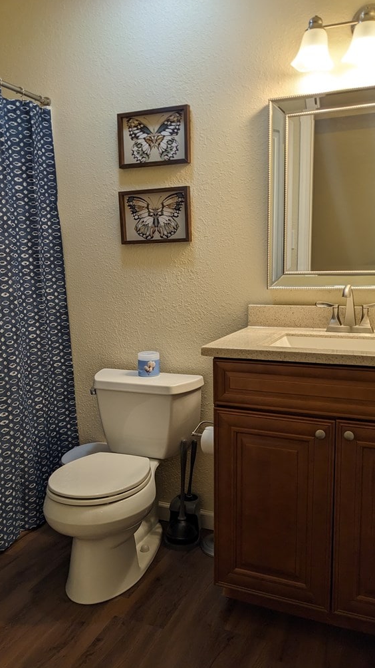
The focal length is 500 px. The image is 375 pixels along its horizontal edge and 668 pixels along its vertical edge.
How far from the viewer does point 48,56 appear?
7.53 ft

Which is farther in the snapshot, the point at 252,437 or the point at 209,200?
the point at 209,200

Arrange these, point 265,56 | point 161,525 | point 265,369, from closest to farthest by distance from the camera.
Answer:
point 265,369
point 265,56
point 161,525

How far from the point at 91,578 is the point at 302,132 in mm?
1805

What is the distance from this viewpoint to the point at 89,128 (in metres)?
2.27

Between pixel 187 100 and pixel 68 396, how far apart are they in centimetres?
144

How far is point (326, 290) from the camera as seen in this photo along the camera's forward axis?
1.95 m

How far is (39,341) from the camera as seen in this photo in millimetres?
2272

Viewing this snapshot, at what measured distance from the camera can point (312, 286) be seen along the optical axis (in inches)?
77.3

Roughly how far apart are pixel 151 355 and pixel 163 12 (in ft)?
4.62

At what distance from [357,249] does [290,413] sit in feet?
2.41

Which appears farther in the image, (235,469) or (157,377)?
(157,377)

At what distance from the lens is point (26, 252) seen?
2.21 m

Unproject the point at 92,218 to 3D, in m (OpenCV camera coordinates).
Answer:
(-0.44, -0.53, 2.32)

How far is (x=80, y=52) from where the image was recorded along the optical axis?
7.33ft

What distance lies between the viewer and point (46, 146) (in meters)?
2.29

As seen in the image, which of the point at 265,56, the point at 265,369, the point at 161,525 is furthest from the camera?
the point at 161,525

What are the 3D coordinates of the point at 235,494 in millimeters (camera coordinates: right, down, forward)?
(156, 520, 1633)

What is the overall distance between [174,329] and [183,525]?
2.75ft

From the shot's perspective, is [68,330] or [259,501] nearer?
[259,501]

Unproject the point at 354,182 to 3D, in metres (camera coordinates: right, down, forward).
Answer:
(0.62, -0.56, 1.86)

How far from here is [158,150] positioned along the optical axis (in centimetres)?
213

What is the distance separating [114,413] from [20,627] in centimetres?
81
